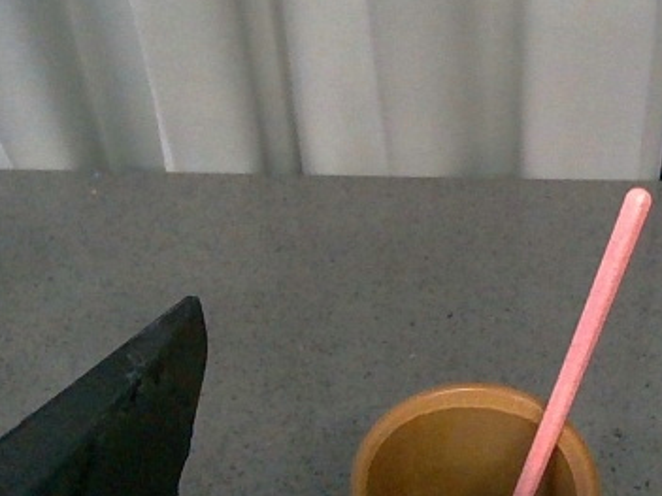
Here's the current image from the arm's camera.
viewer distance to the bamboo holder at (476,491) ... 11.8 inches
